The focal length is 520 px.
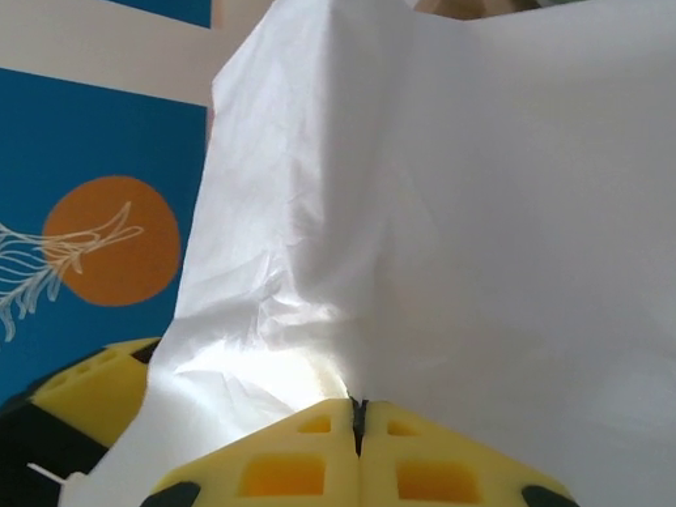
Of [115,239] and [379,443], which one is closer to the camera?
[379,443]

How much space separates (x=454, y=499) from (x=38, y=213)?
638mm

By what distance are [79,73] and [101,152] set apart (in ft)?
0.309

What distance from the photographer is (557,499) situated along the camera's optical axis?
6.0cm

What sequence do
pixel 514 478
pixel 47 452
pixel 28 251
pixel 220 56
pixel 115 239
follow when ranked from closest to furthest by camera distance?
pixel 514 478, pixel 47 452, pixel 28 251, pixel 115 239, pixel 220 56

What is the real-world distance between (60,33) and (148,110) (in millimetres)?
125

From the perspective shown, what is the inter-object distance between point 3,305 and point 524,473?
0.648 metres

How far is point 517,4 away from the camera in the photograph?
0.339 metres

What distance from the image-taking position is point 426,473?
0.072 m

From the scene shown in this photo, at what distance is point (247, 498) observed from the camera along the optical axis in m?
0.063

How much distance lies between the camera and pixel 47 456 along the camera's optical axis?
0.230 meters

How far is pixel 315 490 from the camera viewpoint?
0.073 m

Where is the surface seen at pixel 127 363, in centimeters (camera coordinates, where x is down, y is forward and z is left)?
(5.1, 23.9, 9.7)

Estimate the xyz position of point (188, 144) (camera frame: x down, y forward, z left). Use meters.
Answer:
(-0.147, 0.693, 0.200)

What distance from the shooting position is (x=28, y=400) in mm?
225

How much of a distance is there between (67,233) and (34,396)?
43.6 cm

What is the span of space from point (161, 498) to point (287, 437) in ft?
0.067

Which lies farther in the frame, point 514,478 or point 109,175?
point 109,175

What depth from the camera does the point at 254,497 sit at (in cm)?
6.8

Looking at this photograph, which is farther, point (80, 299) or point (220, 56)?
point (220, 56)

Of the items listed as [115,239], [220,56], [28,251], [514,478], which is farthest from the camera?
[220,56]

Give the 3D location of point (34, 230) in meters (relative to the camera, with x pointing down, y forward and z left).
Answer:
(-0.026, 0.592, 0.346)

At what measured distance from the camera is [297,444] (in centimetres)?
7.5
